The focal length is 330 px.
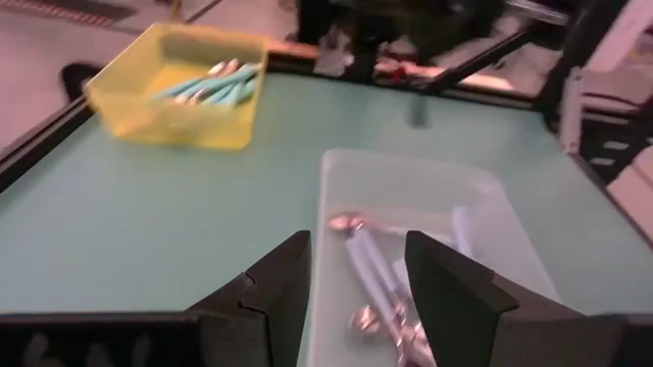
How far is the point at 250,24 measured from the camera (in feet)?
9.980

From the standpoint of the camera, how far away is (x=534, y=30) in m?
0.282

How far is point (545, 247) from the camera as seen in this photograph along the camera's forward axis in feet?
1.261

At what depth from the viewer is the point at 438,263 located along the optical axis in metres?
0.081

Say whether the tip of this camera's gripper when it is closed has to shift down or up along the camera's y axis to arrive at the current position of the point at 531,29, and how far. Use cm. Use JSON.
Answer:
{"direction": "up", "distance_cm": 15.6}

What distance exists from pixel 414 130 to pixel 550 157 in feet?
0.743

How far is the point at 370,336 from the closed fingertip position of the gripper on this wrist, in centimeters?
20.0

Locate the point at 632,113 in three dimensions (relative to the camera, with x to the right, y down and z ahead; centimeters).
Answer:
(62.0, -15.1, 67.0)

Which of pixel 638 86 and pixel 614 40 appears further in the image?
pixel 638 86

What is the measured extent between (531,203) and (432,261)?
16.97 inches

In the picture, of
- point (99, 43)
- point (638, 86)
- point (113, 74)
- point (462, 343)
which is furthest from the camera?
point (99, 43)

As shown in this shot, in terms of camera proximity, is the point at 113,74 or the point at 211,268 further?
the point at 113,74

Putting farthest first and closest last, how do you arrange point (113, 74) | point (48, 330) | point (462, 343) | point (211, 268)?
point (113, 74) → point (211, 268) → point (462, 343) → point (48, 330)

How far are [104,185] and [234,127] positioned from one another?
0.500ft

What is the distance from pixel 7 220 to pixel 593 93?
3.280ft

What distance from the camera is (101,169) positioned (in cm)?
36.6

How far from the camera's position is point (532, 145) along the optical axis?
550 mm

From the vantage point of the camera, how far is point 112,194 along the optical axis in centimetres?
34.5

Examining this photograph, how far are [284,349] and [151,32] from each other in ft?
1.957

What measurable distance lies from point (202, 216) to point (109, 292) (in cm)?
10.4

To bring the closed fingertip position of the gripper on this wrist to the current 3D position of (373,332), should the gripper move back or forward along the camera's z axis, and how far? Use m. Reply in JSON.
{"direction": "forward", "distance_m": 0.167}

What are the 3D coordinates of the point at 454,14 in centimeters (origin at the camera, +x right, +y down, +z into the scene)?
(10.7, -14.7, 28.0)

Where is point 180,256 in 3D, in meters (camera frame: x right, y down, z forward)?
(-0.138, 0.064, 0.305)

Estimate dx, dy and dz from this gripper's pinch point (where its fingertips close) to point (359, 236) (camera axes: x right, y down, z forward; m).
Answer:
(0.021, 0.031, 0.230)

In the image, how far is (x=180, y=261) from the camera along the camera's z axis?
302 mm

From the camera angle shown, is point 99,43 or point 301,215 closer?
point 301,215

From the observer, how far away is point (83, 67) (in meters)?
0.455
